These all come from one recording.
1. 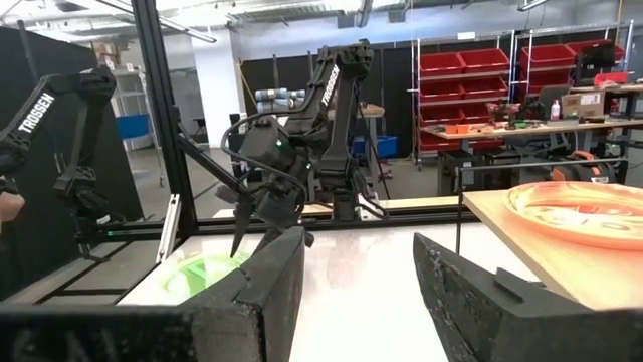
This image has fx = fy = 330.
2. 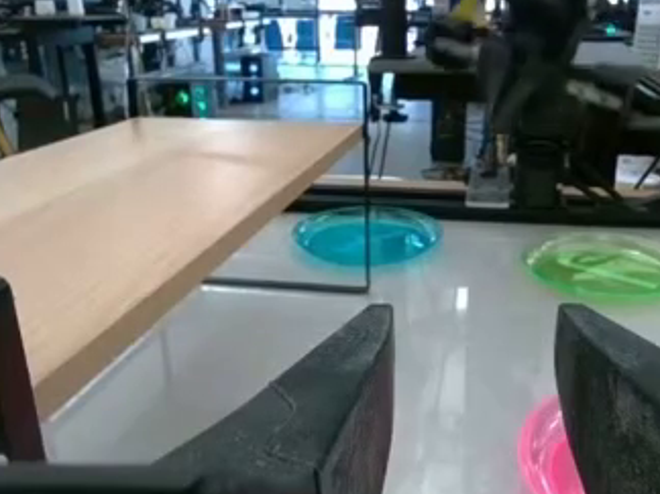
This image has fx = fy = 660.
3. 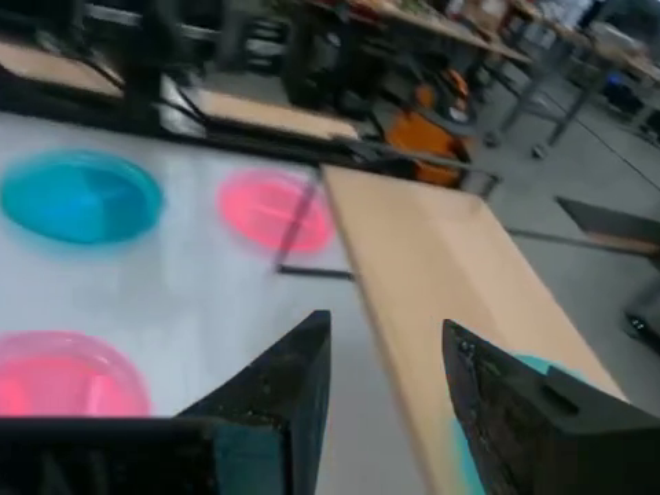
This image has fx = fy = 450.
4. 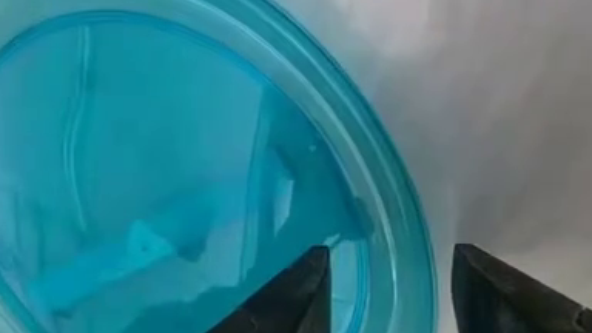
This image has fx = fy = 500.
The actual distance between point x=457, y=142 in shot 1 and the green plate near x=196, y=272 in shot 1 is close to 3.1 meters.
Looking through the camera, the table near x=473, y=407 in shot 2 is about 0.4 meters away.
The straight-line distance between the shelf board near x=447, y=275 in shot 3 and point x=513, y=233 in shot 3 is 2.5 meters.
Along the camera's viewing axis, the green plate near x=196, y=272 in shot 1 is 0.6 meters out.
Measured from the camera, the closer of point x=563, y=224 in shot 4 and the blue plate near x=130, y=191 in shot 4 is point x=563, y=224 in shot 4.
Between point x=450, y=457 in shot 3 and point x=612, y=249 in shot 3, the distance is 3.3 meters.
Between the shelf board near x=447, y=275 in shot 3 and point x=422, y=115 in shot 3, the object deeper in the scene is point x=422, y=115 in shot 3.
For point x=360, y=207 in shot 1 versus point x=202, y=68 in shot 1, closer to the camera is point x=360, y=207 in shot 1.
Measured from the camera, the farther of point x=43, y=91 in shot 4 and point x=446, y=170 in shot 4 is point x=43, y=91 in shot 4.
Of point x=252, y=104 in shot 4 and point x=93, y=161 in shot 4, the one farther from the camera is point x=93, y=161 in shot 4.
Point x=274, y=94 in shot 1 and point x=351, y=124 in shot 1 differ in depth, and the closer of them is point x=351, y=124 in shot 1.
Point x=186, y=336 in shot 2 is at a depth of 0.5 meters.
